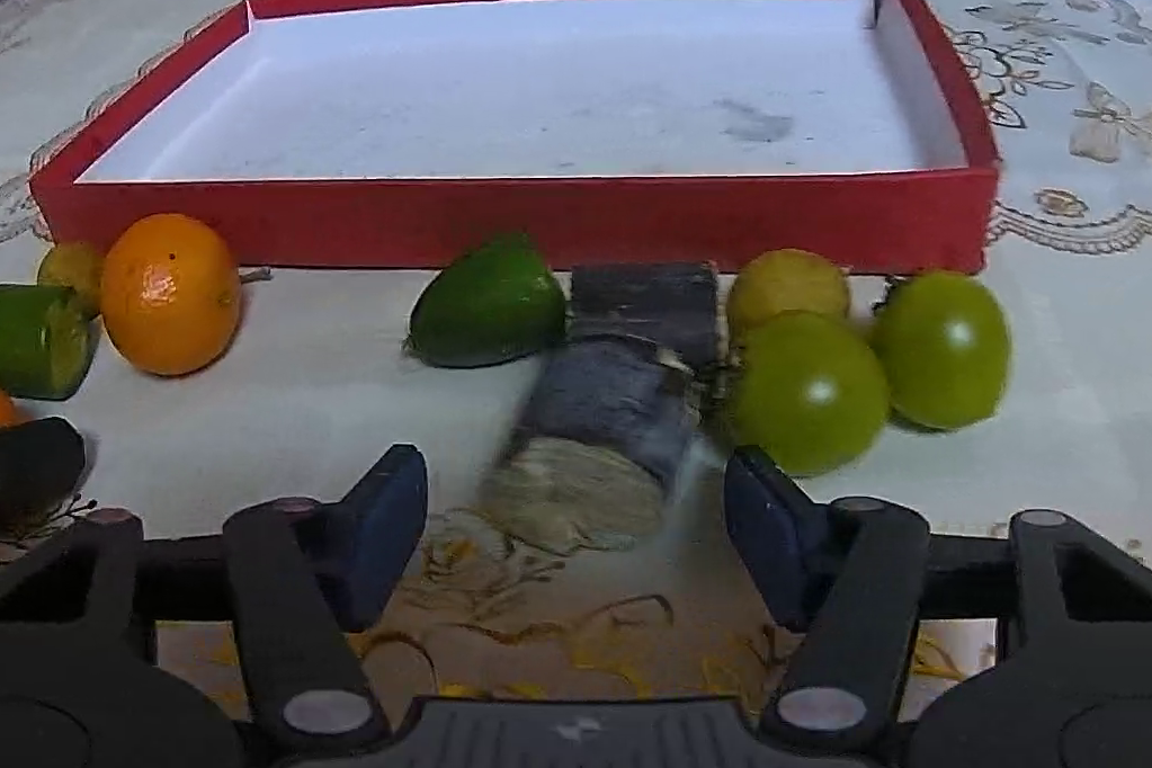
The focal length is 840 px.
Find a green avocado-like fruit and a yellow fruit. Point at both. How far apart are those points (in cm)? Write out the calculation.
Green avocado-like fruit: pixel (489, 302), depth ≈ 19.8 cm
Yellow fruit: pixel (787, 291), depth ≈ 18.6 cm
Offset across the image ≈ 6.8 cm
Depth offset = 19.8 - 18.6 = 1.2 cm
Total distance = √(offset across the image² + depth offset²) = √(6.8² + 1.2²) = 6.9 cm
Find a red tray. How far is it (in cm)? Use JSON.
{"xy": [517, 217], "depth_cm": 22.6}
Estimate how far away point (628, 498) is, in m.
0.147
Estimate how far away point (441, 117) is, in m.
0.328
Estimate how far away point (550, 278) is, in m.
0.200
